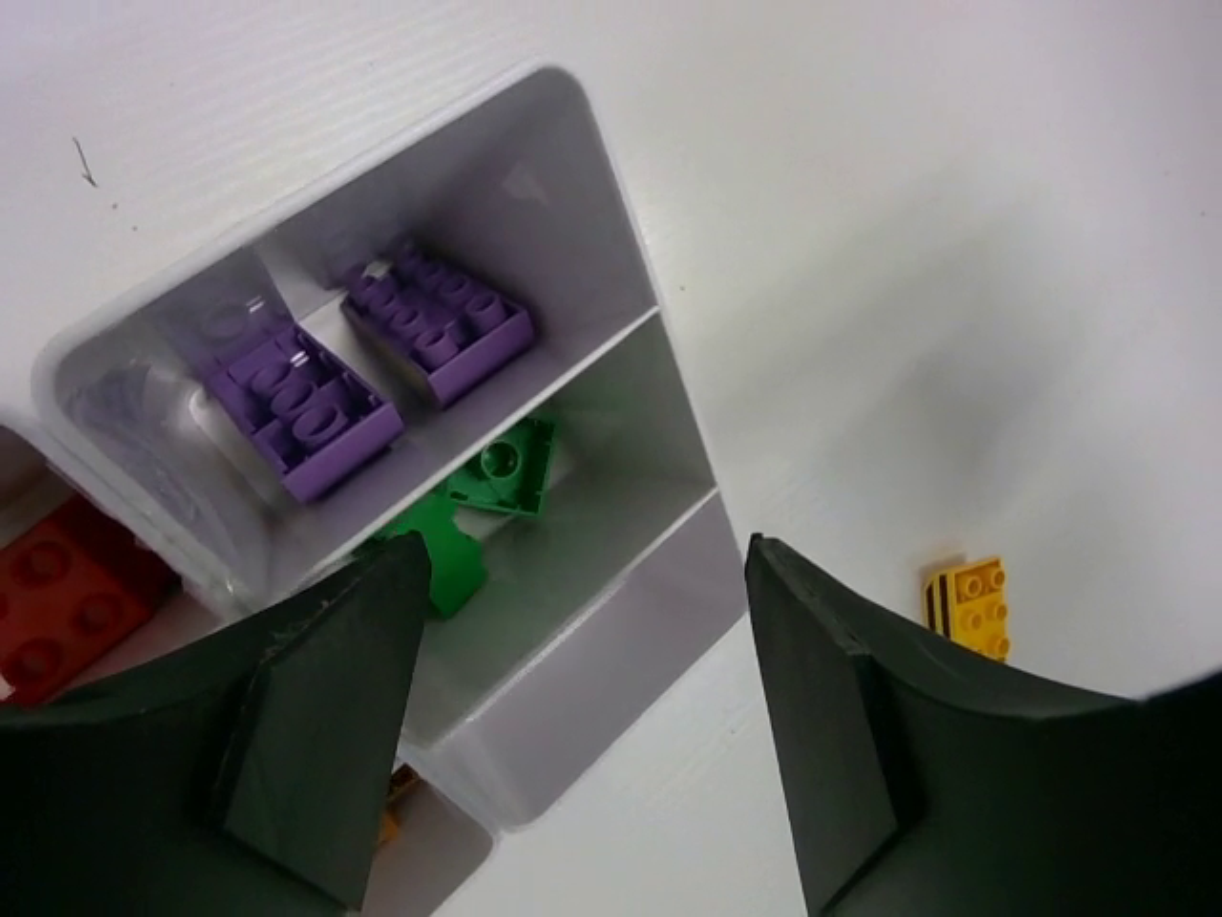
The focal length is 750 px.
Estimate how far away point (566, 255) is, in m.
0.167
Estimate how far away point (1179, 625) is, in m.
0.434
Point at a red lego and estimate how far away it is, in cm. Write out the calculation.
Location: (79, 581)
Edges: (13, 543), (101, 653)
Size in pixels = sqrt((101 - 13)**2 + (653 - 543)**2) = 141 px
Actual size ~ 3.2 cm
Depth = focal length * actual size / size in pixels = 750 * 3.2 / 141 = 17.0 cm
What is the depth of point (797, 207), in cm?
30.4
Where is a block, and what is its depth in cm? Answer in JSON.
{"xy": [503, 478], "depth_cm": 23.4}
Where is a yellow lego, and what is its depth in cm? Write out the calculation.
Location: (965, 597)
Edges: (927, 614), (1007, 609)
Size in pixels = sqrt((1007 - 927)**2 + (614 - 609)**2) = 80 px
Actual size ~ 3.6 cm
Depth = focal length * actual size / size in pixels = 750 * 3.6 / 80 = 33.8 cm
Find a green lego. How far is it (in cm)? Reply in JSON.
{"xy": [455, 554], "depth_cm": 21.9}
